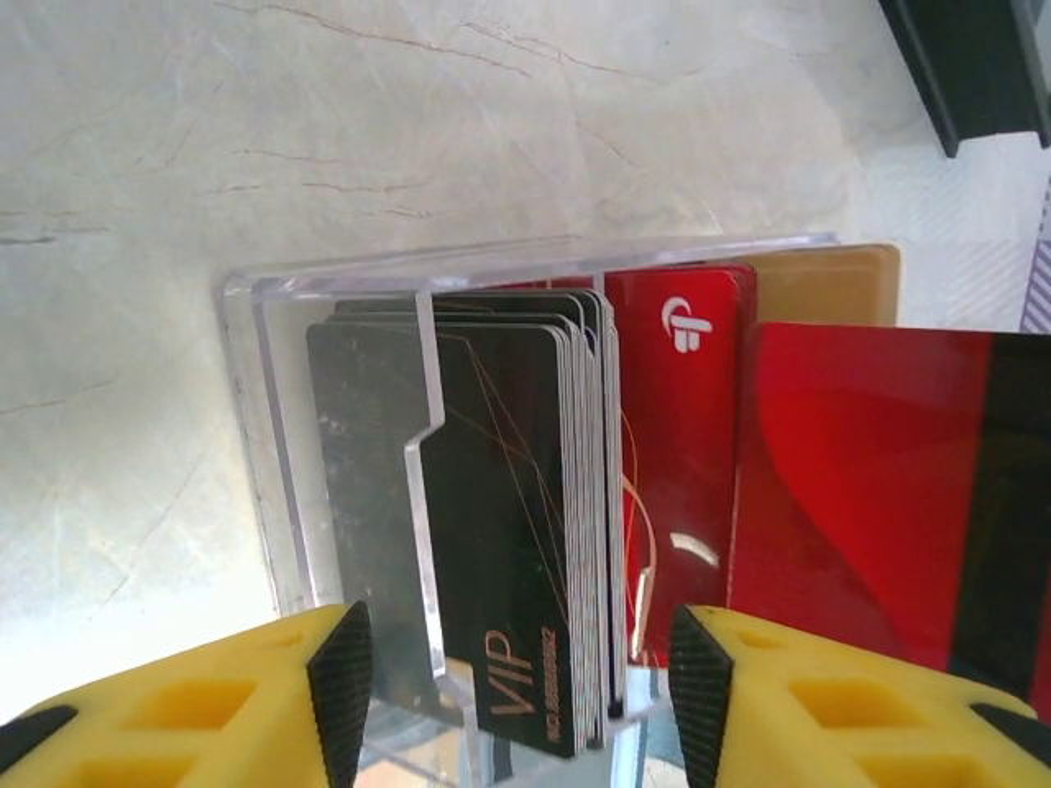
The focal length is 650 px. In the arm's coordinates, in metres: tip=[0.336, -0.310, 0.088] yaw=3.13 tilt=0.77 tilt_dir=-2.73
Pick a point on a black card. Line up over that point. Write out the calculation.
Black card: pixel (501, 542)
Where the gripper would land: (335, 529)
Gap right in the picture ≈ 0.014 m
Gap up in the picture ≈ 0.004 m
Picture right, in the arm's axes = (cos(yaw), sin(yaw)) = (cos(3.13), sin(3.13)) = (-1.000, 0.012)
Picture up, in the arm's axes = (-sin(yaw), cos(yaw)) = (-0.012, -1.000)
Move = gap right × picture right + gap up × picture up = 0.014 × (-1.000, 0.012) + 0.004 × (-0.012, -1.000) = (-0.014, -0.004) m
New position = tip + move = (0.336, -0.310) + (-0.014, -0.004) = (0.322, -0.314) m
Length of the move = √((-0.014)² + (-0.004)²) = 0.015 m
Already lined up (within 0.02 m)? 0.015 < 0.02, so yes
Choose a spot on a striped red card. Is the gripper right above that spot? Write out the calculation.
Striped red card: pixel (871, 493)
Where the gripper would land: (335, 529)
Gap right in the picture ≈ 0.061 m
Gap up in the picture ≈ 0.014 m
Picture right, in the arm's axes = (cos(yaw), sin(yaw)) = (cos(3.13), sin(3.13)) = (-1.000, 0.012)
Picture up, in the arm's axes = (-sin(yaw), cos(yaw)) = (-0.012, -1.000)
Move = gap right × picture right + gap up × picture up = 0.061 × (-1.000, 0.012) + 0.014 × (-0.012, -1.000) = (-0.061, -0.013) m
New position = tip + move = (0.336, -0.310) + (-0.061, -0.013) = (0.275, -0.323) m
Length of the move = √((-0.061)² + (-0.013)²) = 0.062 m
Lined up (within 0.02 m)? 0.062 ≥ 0.02, so no
